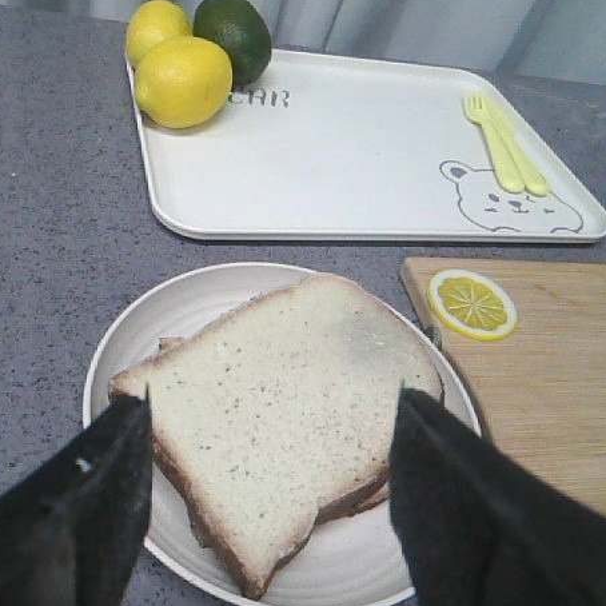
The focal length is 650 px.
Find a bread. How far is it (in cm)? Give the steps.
Position in the image: (272, 405)
Edge pixels: (179, 492), (422, 344)
Size in pixels = sqrt((422 - 179)^2 + (492 - 344)^2) = 285 px
Actual size ≈ 13.8 cm
Distance from the camera = focal length * actual size / size in pixels = 650 * 13.8 / 285 = 31.5 cm
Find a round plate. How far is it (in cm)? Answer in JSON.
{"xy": [350, 571], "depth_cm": 29.6}
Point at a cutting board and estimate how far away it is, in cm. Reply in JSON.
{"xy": [583, 397], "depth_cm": 39.7}
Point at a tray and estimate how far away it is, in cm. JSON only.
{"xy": [338, 147], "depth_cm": 55.8}
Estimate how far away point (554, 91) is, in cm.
74.6
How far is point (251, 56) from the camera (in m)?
0.55
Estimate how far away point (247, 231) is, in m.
0.43
